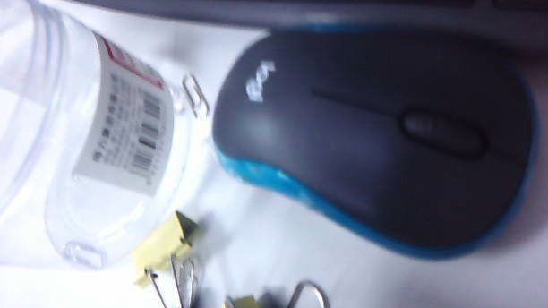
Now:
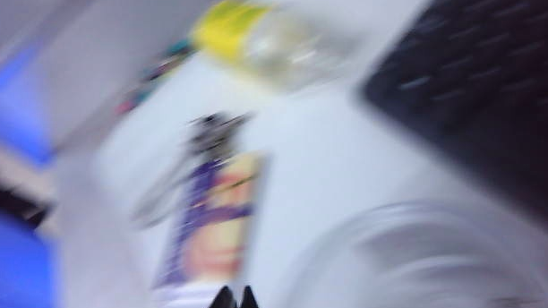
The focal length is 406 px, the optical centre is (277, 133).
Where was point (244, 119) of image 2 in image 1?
out of view
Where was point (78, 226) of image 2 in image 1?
out of view
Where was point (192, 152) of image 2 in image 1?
out of view
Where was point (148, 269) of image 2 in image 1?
out of view
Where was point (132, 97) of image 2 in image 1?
out of view
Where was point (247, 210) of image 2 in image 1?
out of view
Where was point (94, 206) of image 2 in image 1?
out of view
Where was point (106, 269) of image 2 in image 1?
out of view
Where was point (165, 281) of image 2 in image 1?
out of view
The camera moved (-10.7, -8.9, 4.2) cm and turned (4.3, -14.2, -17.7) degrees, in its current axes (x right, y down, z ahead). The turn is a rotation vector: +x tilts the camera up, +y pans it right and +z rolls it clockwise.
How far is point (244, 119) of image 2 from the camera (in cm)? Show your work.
Match in image 1: out of view, so can't triangulate
Estimated depth ≈ 35.2 cm
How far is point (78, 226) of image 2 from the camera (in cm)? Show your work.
Match in image 1: out of view, so can't triangulate
Estimated depth ≈ 47.3 cm
